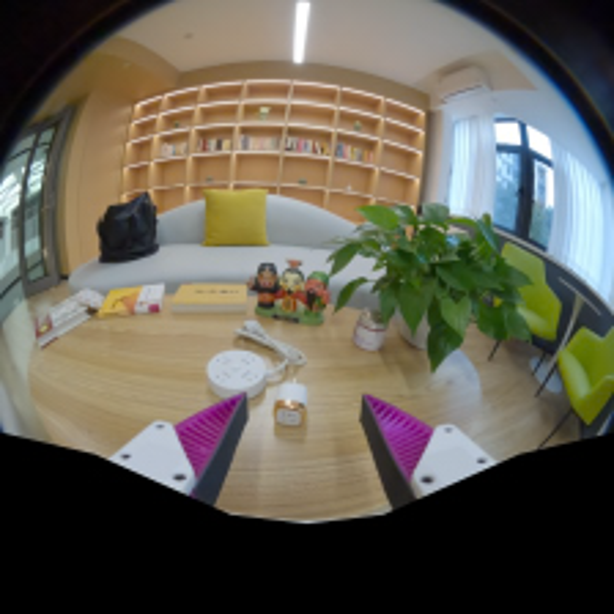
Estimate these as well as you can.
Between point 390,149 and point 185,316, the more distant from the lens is point 390,149.
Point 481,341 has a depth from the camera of 58.1 cm.
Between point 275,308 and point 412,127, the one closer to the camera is point 275,308.
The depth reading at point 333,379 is 41.8 cm.
